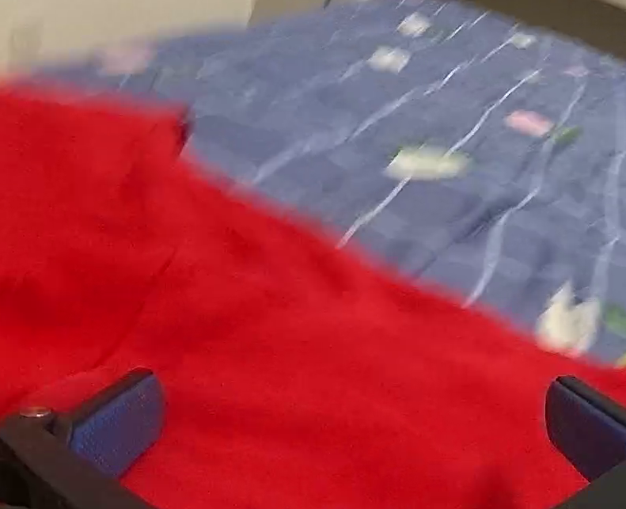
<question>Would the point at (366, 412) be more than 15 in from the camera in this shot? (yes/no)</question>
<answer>no</answer>
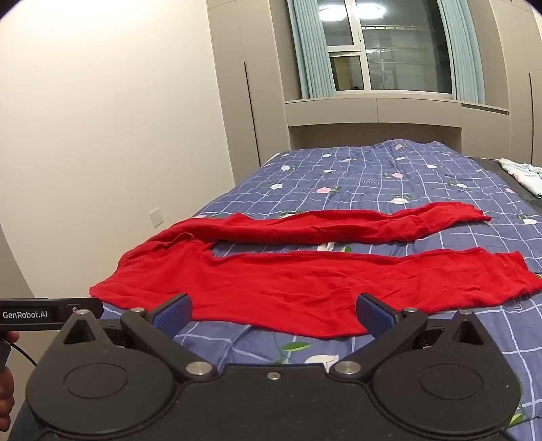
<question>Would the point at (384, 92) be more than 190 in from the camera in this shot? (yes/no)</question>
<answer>no</answer>
